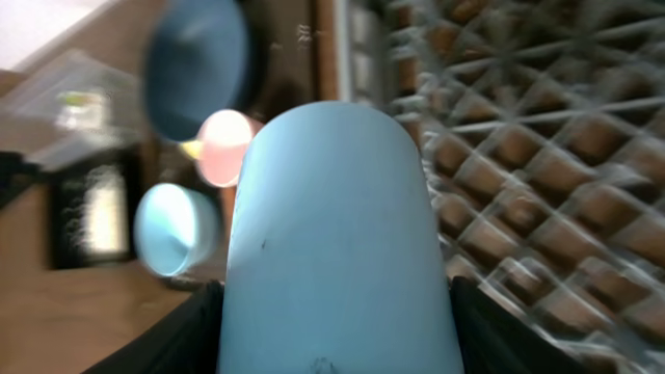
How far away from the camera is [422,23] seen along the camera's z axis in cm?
31.3

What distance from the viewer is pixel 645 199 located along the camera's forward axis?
0.24 metres

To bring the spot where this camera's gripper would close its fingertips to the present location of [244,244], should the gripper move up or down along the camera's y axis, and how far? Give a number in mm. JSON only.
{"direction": "up", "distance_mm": 19}

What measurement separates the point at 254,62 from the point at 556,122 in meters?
0.32

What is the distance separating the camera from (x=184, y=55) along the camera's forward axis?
1.617ft

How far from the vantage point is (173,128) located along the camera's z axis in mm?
467

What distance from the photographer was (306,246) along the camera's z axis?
0.08 m

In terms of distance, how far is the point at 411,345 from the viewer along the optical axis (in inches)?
2.78

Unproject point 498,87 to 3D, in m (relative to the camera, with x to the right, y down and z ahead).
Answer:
(0.141, -0.081, 0.280)

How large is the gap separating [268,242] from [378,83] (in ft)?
0.81

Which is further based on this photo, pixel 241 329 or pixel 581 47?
pixel 581 47

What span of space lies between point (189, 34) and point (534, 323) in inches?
21.14

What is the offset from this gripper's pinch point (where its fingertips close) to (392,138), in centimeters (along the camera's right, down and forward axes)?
(2.0, -4.9, 1.1)

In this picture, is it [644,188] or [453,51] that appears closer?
[644,188]

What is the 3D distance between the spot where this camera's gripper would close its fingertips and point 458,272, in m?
0.24

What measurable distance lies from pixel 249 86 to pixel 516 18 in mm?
288

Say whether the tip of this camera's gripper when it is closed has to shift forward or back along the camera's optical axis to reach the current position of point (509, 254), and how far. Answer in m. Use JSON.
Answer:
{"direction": "forward", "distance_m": 0.185}

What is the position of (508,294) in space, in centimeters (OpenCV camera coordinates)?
(14.9, 9.1, 27.8)

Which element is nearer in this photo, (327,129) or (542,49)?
(327,129)

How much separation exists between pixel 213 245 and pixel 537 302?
1.228 feet

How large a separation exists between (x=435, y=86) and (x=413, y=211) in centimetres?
24.6

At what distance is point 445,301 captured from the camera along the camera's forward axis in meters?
0.09

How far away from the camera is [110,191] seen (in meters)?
0.59

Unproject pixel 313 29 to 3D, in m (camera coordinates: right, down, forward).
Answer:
(-0.018, -0.181, 0.390)

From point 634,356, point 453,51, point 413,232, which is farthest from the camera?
point 453,51

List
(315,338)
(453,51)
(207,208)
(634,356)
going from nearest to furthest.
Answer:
(315,338) < (634,356) < (453,51) < (207,208)

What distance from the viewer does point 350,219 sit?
0.271 ft
